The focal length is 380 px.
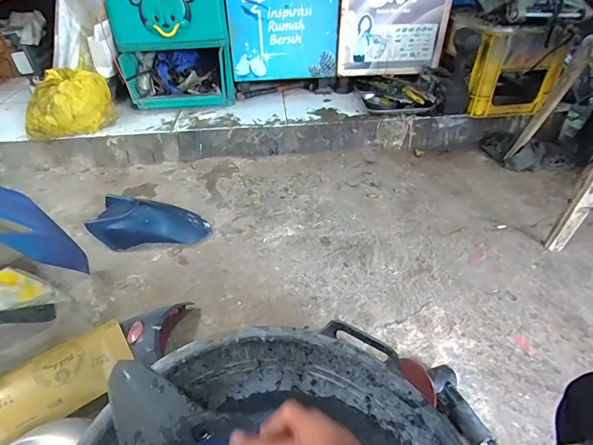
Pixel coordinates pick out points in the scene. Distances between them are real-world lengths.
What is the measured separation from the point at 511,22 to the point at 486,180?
46.5 centimetres

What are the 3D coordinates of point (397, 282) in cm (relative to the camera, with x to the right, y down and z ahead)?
(23.5, 14.0, 89.1)

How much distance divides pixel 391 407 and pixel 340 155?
94.4 cm

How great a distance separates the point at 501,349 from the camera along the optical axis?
758mm

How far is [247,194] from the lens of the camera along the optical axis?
1.172 metres

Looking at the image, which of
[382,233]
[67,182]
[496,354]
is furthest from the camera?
[67,182]

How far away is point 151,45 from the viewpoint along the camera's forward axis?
50.99 inches

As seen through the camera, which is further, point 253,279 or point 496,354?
point 253,279

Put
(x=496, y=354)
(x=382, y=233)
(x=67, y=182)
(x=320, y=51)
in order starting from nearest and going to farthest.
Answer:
(x=496, y=354), (x=382, y=233), (x=67, y=182), (x=320, y=51)

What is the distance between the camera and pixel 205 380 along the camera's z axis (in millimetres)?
541

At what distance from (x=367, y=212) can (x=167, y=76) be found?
3.040 ft

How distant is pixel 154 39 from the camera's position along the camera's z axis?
1.275m

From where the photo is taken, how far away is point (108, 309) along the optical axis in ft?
2.724

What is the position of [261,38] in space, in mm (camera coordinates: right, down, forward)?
(-127, -659, 1341)

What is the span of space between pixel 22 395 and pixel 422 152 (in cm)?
126.9

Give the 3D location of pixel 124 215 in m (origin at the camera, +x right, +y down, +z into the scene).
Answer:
(-0.459, -0.019, 0.984)

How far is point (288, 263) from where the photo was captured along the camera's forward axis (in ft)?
3.095

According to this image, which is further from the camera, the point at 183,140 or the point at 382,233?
the point at 183,140

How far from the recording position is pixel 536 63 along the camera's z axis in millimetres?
1193

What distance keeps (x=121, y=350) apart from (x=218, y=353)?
27.1cm

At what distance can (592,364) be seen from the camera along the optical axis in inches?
29.28

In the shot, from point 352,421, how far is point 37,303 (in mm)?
675

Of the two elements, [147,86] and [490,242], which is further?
[147,86]
